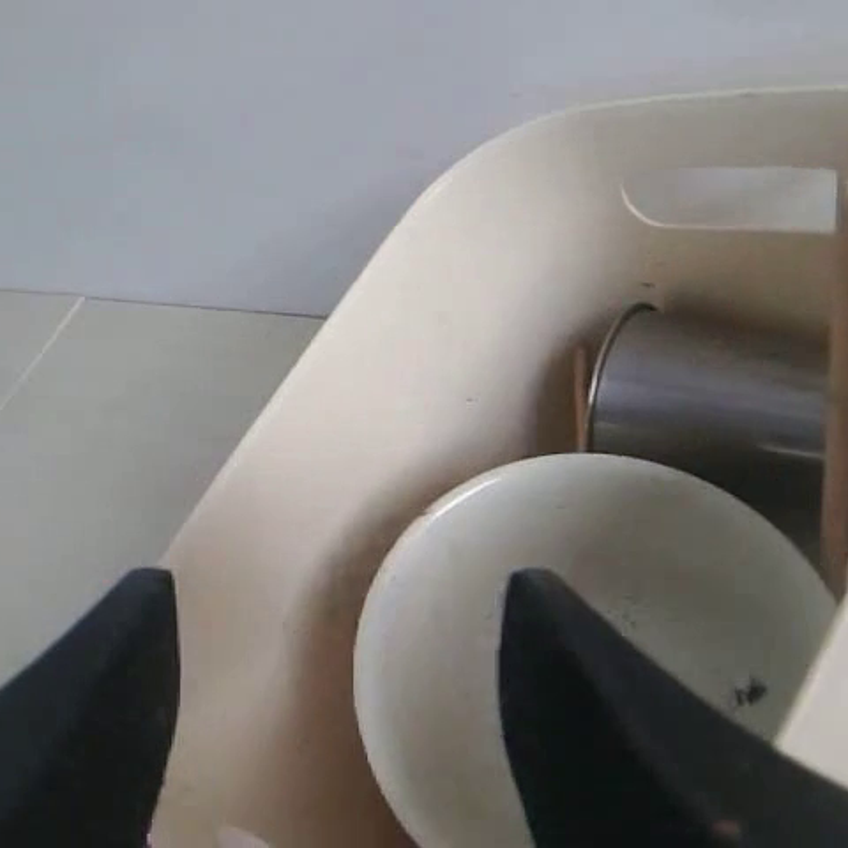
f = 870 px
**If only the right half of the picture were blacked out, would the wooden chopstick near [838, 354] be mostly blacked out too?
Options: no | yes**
yes

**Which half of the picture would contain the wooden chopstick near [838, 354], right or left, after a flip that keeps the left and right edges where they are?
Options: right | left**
right

